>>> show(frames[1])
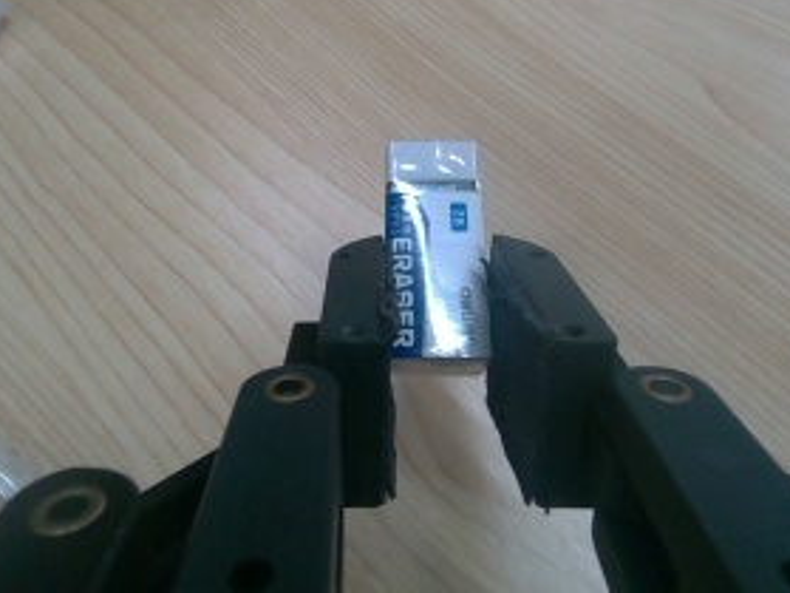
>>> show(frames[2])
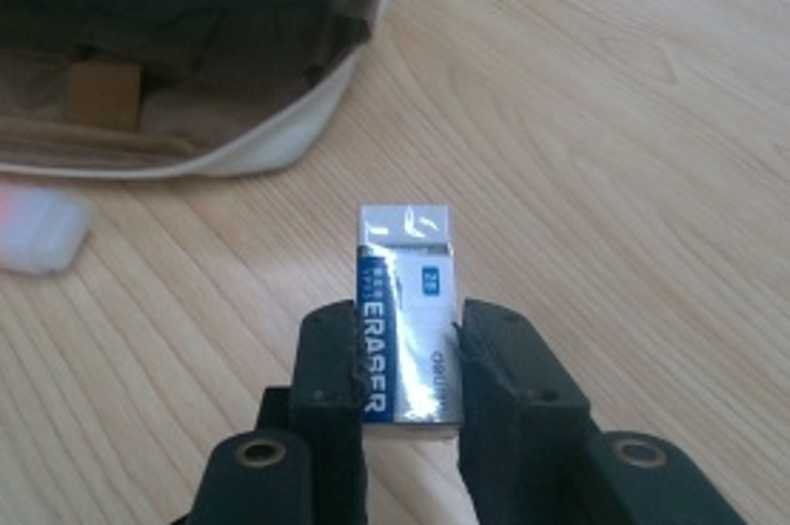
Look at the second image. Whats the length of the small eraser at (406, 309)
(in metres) 0.034
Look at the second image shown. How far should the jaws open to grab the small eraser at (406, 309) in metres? 0.014
